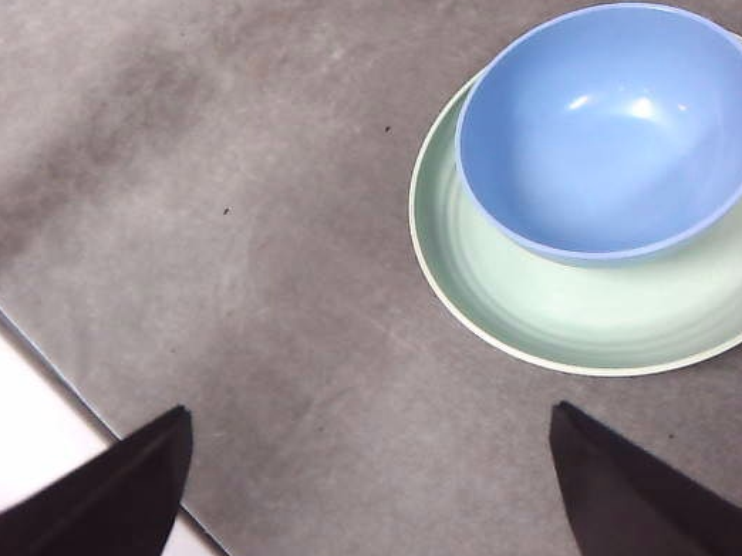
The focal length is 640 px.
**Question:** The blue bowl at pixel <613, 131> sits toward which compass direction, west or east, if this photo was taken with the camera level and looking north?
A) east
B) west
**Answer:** A

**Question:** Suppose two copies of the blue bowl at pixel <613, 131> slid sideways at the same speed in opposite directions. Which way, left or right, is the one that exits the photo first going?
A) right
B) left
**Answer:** A

